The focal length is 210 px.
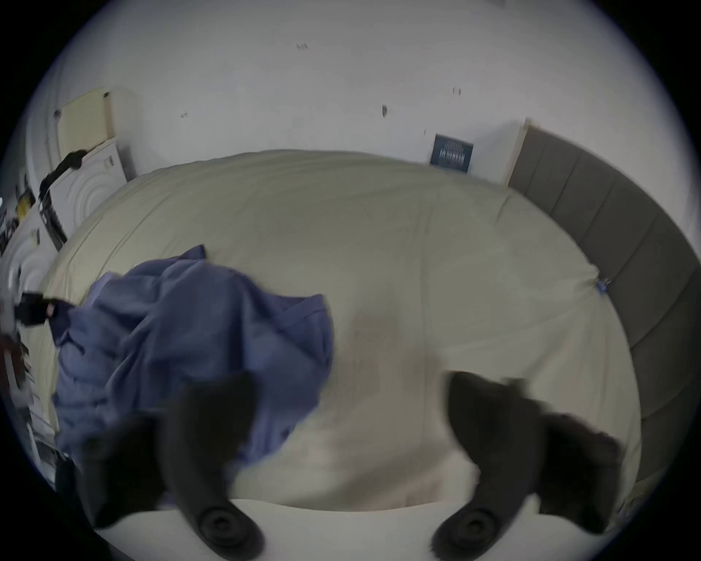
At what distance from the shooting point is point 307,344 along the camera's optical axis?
0.594 feet

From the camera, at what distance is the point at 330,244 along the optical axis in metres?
0.286

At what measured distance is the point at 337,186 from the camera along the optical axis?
425 millimetres

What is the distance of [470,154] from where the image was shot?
693 mm

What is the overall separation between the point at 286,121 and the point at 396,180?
600 mm

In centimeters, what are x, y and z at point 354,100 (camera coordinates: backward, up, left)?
(-60.6, 70.2, -1.4)

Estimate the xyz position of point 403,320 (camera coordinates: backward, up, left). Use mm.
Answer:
(-211, -41, -56)

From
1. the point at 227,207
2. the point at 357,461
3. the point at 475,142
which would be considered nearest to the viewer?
the point at 357,461

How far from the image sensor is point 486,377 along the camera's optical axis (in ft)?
0.545

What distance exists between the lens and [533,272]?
0.265 m

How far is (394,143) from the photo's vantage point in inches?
28.48

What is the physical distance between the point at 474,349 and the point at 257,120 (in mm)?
1050

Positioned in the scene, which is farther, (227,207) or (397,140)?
(397,140)

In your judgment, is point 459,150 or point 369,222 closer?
point 369,222

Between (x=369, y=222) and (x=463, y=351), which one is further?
(x=369, y=222)

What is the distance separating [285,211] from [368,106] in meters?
0.651

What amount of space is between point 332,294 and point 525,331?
0.823 ft

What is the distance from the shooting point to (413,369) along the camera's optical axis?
17.7cm

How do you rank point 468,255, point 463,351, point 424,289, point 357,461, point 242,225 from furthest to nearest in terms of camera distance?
point 242,225 → point 468,255 → point 424,289 → point 463,351 → point 357,461

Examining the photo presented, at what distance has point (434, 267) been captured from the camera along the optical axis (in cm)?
26.5

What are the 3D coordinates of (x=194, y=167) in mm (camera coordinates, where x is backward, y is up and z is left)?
(-598, 457, 632)

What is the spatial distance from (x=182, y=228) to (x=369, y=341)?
1.306 feet

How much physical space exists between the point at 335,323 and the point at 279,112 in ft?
2.974
